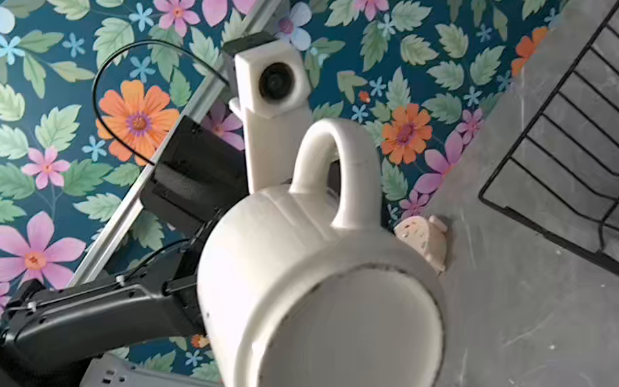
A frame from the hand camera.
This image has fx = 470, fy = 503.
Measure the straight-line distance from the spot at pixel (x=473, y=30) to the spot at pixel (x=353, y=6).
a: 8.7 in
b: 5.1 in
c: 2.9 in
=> a
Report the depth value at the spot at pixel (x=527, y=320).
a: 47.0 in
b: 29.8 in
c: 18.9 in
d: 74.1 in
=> c
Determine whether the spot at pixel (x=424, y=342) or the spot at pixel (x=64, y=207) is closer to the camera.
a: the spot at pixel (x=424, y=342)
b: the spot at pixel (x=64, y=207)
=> a
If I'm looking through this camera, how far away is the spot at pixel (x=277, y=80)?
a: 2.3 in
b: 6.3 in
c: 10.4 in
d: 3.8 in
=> c
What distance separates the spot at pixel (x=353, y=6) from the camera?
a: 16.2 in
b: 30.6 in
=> b
